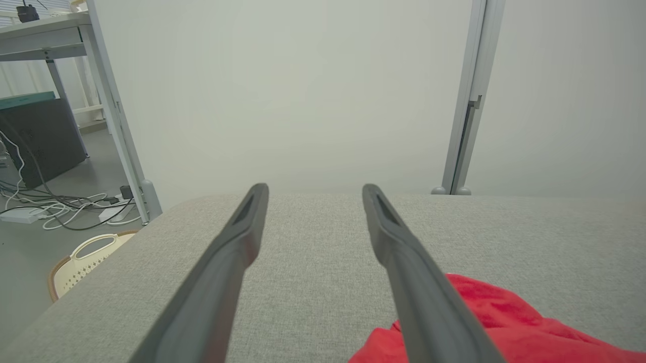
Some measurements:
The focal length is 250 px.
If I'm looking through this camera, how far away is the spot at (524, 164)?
~695 millimeters
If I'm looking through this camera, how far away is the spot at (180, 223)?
~413 millimeters
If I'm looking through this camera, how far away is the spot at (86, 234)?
~1023 millimeters
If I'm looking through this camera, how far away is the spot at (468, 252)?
~295 millimeters
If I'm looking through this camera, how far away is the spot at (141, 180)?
~882 millimeters
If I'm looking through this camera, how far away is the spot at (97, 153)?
~1965 millimeters
